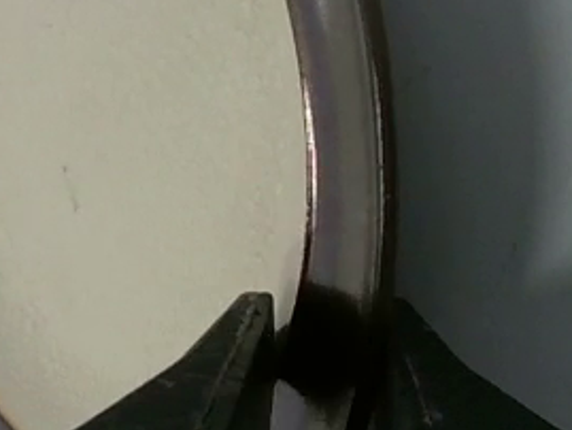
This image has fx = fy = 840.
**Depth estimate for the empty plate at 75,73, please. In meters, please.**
approx. 0.194 m

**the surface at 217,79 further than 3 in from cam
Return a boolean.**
true

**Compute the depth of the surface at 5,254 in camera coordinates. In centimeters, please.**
approx. 23.1 cm

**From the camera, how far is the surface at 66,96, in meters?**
approx. 0.198 m

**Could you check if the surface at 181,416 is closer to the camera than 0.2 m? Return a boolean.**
true

